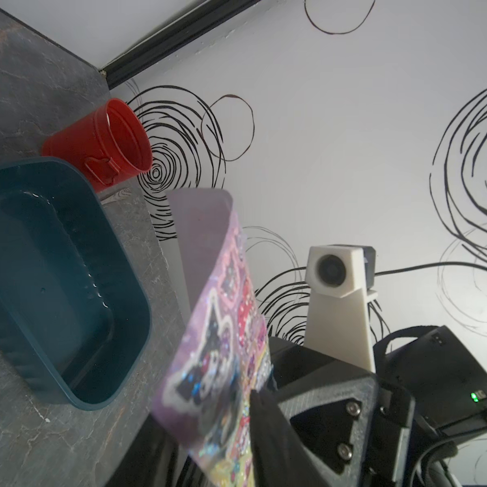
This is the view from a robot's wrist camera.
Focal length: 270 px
The red cup is located thirty-two centimetres from the end effector's fingertips.
The dark teal storage box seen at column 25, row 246 is located thirty centimetres from the end effector's fingertips.
